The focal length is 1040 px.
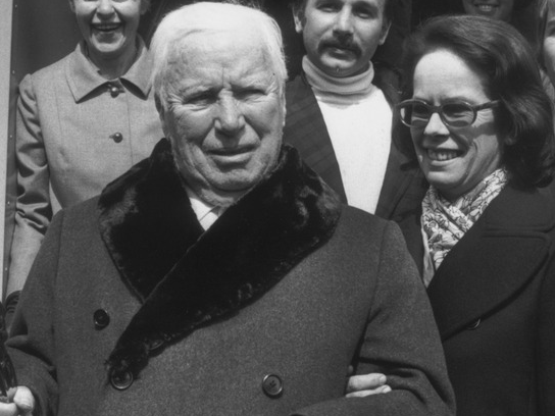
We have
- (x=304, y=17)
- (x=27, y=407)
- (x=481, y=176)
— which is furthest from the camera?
(x=304, y=17)

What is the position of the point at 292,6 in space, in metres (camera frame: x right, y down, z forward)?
(0.04, -0.60, 3.10)

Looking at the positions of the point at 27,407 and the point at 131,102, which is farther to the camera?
the point at 131,102

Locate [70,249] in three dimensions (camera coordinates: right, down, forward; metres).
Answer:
(-0.46, 0.09, 2.30)

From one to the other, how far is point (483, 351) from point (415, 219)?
0.45 m

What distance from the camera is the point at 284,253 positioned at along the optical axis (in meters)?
2.21

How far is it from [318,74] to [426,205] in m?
0.62

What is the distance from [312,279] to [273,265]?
89 millimetres

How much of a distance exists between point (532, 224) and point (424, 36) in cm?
54

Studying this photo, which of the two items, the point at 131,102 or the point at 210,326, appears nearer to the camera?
the point at 210,326

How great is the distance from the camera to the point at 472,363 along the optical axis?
7.57ft

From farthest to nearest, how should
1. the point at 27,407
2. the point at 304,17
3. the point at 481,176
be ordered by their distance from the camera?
the point at 304,17, the point at 481,176, the point at 27,407

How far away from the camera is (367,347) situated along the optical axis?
2203mm

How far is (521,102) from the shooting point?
244cm

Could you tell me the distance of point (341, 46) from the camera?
9.64ft

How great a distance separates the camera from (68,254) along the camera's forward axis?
2.30 metres

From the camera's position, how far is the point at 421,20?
357cm

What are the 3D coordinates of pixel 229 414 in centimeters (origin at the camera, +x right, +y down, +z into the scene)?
(-10, 42, 210)

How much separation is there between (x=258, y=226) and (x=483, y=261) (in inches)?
21.3

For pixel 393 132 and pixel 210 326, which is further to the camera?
pixel 393 132

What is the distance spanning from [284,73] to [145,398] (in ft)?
2.52

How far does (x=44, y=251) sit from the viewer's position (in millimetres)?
2329

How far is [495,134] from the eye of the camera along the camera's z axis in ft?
8.05
